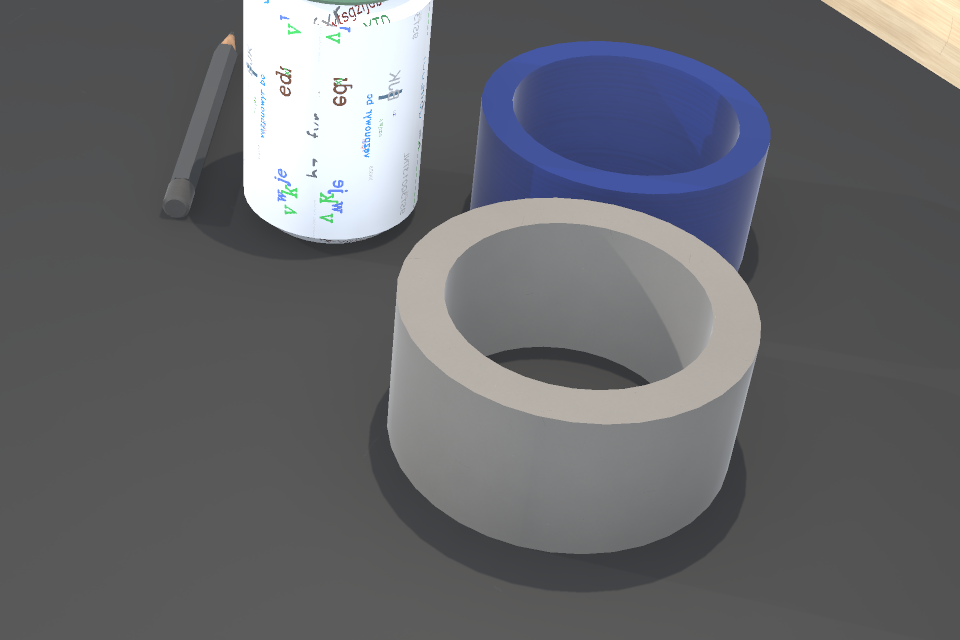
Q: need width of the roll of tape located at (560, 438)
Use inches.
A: Approximately 3.8 inches.
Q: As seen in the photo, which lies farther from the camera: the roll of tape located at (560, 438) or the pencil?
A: The pencil.
